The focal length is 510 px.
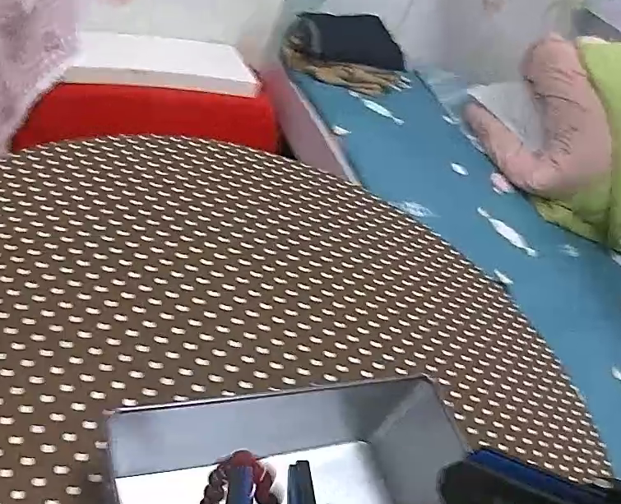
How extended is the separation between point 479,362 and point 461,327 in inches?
1.26

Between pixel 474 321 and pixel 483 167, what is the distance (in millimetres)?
1161

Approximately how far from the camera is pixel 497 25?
173.0 centimetres

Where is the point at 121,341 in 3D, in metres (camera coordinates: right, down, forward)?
(-0.101, 0.046, 0.257)

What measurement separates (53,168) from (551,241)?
1.253 m

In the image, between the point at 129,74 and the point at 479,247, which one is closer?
the point at 479,247

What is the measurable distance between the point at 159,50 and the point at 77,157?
116.4cm

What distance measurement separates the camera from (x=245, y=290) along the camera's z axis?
320mm

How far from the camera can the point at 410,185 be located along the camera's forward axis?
3.823ft

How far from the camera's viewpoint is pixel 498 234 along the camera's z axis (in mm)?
1164

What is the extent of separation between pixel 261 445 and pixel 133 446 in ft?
0.210

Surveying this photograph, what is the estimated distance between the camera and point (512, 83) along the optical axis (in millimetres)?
1522

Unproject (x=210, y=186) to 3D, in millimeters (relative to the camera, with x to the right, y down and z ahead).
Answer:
(-76, -52, 390)

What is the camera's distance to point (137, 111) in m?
1.228

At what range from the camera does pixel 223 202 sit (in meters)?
0.376

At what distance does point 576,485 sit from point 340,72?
4.697 ft

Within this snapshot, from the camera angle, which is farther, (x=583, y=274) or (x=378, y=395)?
(x=583, y=274)

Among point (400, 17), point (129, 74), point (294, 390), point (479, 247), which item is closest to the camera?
point (294, 390)

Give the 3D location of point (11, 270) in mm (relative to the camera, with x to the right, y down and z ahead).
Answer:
(-175, 5, 265)

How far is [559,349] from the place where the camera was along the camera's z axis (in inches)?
36.48

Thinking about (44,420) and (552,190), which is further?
(552,190)

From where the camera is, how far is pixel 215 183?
0.393 meters

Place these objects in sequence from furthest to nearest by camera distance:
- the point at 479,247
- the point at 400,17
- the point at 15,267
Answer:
the point at 400,17, the point at 479,247, the point at 15,267
